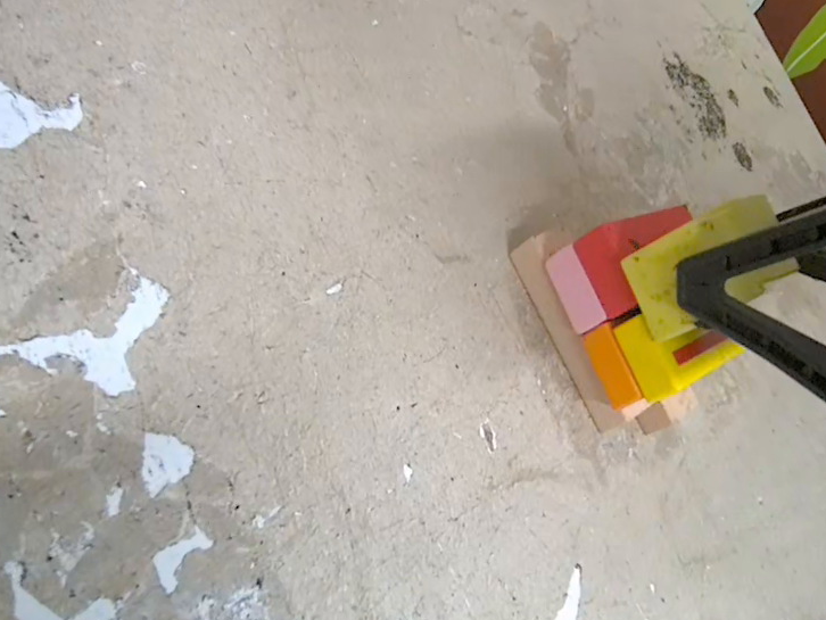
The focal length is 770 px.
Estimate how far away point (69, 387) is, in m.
0.189
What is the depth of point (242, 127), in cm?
25.2
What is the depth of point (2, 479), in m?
0.173
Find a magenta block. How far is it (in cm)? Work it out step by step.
Position in the image: (578, 299)
Endpoints: (557, 251), (592, 328)
Apparent span = sqrt((592 - 557)^2 + (328 - 251)^2) = 85 px
Real span: about 3.0 cm
Distance from the camera = focal length * real span / apparent span = 770 * 3.0 / 85 = 27.2 cm
